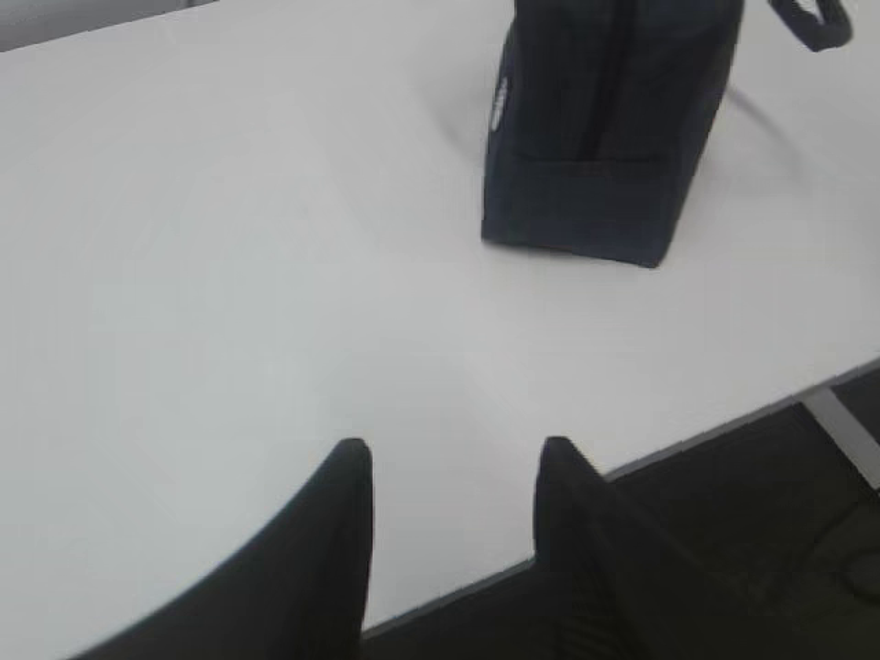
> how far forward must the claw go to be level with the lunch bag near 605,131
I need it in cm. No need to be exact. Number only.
26
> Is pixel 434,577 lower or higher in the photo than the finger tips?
lower
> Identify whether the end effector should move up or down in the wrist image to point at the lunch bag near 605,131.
up
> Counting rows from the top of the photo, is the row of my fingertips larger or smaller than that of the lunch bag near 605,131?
larger
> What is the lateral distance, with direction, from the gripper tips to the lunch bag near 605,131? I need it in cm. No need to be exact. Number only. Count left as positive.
-8
